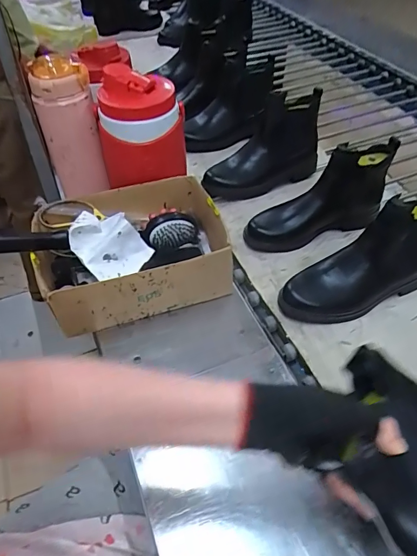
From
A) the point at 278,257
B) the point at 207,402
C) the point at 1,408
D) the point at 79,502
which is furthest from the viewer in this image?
the point at 278,257

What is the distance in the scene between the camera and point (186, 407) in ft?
1.09

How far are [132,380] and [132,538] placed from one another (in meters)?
0.25

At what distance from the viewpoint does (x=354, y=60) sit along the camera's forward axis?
131.8 centimetres

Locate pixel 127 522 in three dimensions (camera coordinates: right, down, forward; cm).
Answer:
(-9.3, 28.0, 47.4)

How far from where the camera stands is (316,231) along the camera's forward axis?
755mm

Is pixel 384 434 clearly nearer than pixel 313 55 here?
Yes

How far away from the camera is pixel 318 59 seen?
1.34 m

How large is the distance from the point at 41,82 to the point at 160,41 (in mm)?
948

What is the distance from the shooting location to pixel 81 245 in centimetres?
59.2

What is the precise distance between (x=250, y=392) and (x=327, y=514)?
212mm

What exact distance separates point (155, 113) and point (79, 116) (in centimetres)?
14.0

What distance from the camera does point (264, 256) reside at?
750 mm

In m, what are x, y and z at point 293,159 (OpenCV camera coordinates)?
(0.181, -0.253, 0.880)

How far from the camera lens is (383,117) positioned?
3.543 feet

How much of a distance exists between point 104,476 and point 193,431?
24.1 cm

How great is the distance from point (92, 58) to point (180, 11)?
91.7 centimetres

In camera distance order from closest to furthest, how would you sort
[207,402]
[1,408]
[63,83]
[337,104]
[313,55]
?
[1,408] < [207,402] < [63,83] < [337,104] < [313,55]

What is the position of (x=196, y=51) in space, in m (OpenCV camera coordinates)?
(-0.030, -0.591, 1.077)

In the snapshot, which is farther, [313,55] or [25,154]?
[313,55]

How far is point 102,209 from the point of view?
706 millimetres

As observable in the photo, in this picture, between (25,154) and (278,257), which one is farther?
(25,154)

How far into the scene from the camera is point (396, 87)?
118.9 centimetres
